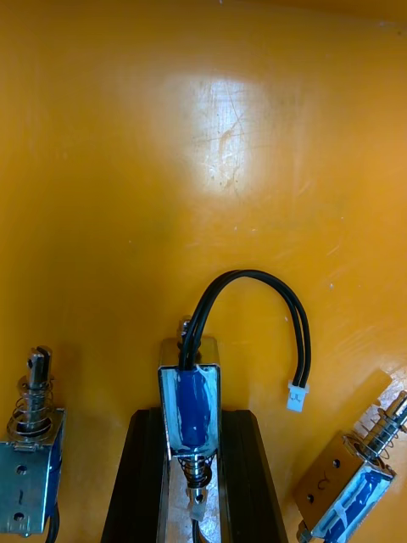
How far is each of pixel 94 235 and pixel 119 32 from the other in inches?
1.84

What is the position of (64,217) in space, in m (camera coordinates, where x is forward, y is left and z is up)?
(0.083, 0.033, 0.011)

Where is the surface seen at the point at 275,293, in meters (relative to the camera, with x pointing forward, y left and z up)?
(0.095, -0.023, -0.008)

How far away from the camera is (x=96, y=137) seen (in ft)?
0.259

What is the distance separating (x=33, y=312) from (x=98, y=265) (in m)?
0.022

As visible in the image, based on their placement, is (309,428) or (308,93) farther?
(309,428)

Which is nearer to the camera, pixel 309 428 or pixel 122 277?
pixel 122 277

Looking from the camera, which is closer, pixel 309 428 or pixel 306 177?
pixel 306 177

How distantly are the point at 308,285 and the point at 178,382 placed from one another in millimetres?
45

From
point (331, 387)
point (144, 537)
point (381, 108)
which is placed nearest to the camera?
point (144, 537)

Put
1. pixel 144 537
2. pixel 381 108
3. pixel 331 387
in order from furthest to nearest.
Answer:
pixel 331 387 > pixel 381 108 > pixel 144 537

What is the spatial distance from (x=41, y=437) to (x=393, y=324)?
0.106m

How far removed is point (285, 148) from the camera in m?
0.085

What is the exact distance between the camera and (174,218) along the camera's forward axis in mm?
86

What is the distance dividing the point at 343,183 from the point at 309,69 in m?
0.030

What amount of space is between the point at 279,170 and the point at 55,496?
10.9cm

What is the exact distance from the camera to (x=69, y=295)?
8.8 centimetres

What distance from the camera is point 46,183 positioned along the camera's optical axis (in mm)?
80

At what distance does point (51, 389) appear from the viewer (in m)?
0.094

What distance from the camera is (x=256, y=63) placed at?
7.9 cm

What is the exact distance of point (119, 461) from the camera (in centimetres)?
10.4

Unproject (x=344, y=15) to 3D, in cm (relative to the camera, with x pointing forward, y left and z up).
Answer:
(7.9, -3.6, 5.9)

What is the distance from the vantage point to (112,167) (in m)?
0.081
